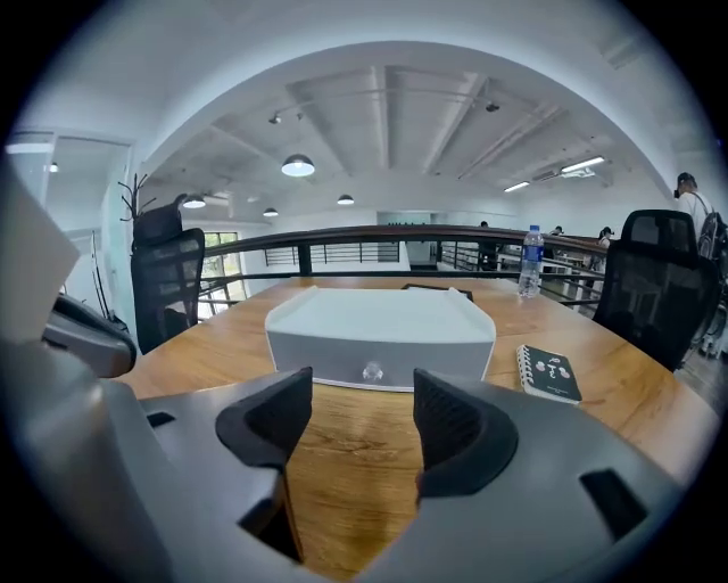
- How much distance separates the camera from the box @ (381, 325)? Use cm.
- 17.8 centimeters
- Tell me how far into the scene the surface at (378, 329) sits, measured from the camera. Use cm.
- 16.9 centimeters
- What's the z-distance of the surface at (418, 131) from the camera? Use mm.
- 3210 millimeters
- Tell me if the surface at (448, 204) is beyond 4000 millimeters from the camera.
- yes
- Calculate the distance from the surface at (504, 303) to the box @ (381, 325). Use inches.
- 16.8 inches
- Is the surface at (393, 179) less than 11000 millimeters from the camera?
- yes
